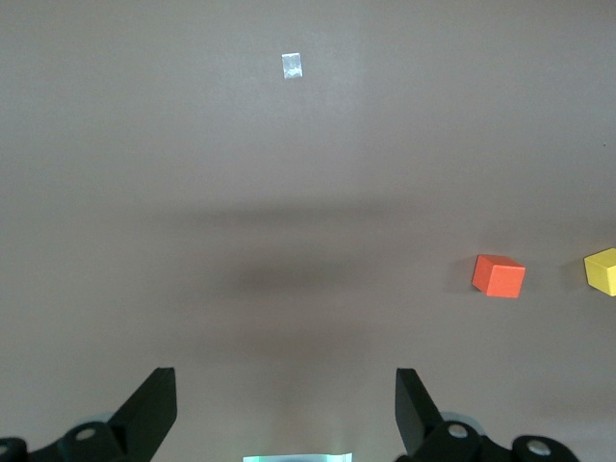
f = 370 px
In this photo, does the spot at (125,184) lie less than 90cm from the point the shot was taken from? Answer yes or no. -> yes
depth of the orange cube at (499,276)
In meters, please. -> Close to 0.538m.
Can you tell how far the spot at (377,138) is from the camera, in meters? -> 0.520m, roughly.
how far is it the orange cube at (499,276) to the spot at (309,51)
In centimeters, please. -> Just about 41.0cm.
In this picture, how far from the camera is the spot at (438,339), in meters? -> 0.614m.
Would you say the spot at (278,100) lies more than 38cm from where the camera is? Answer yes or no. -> yes
